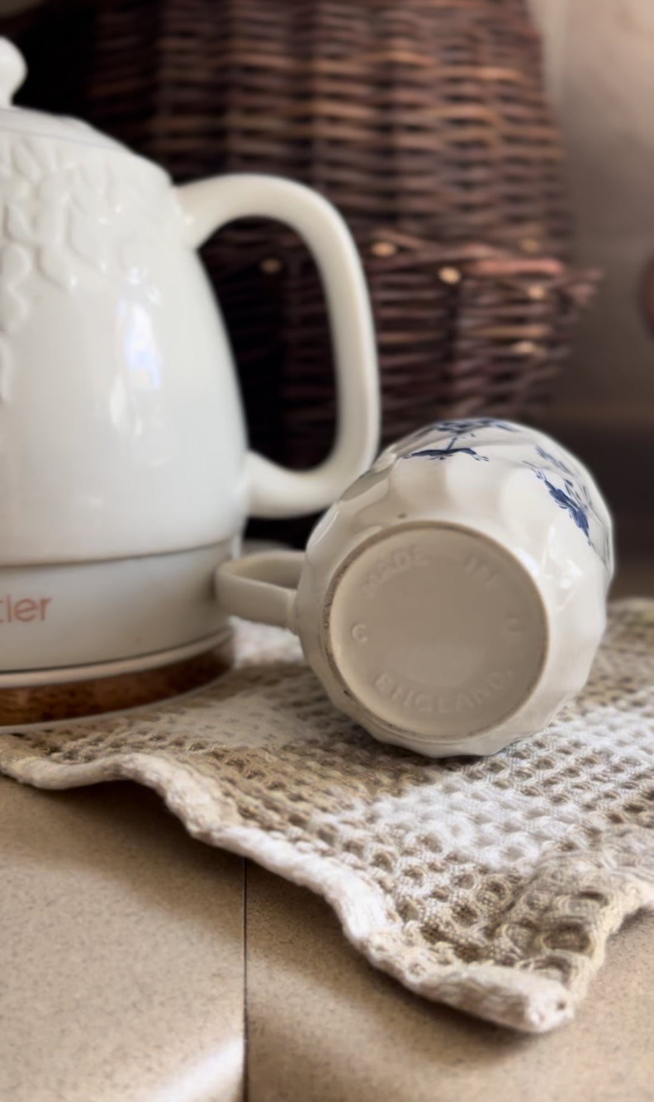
To fit around the white ceramic mug at [448, 587], the fingers should spread 83 mm.
From where the picture was taken, the mug base at [435, 636] is about 417 mm away.
The breadth of the mug base at [435, 636] is about 61 mm.
